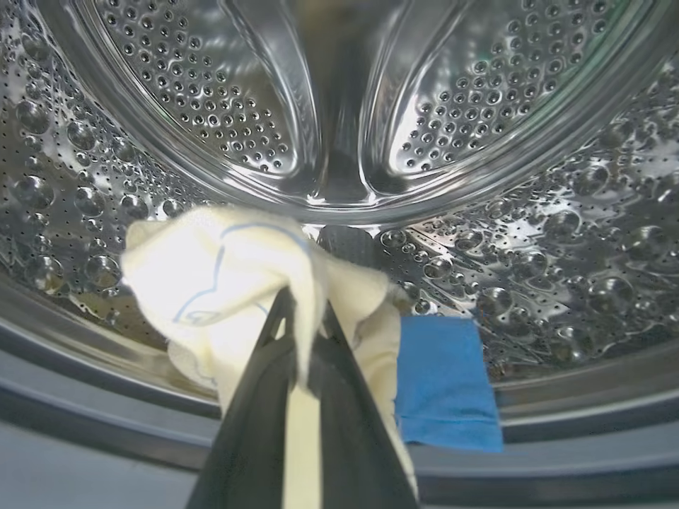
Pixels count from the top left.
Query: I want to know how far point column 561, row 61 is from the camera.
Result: about 31.5 centimetres
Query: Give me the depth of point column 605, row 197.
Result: about 28.1 centimetres
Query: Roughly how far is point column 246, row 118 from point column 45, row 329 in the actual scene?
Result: about 27.7 centimetres
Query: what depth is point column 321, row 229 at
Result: about 38.9 centimetres
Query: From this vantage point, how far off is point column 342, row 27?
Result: about 28.1 centimetres
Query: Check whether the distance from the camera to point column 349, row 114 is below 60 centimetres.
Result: yes
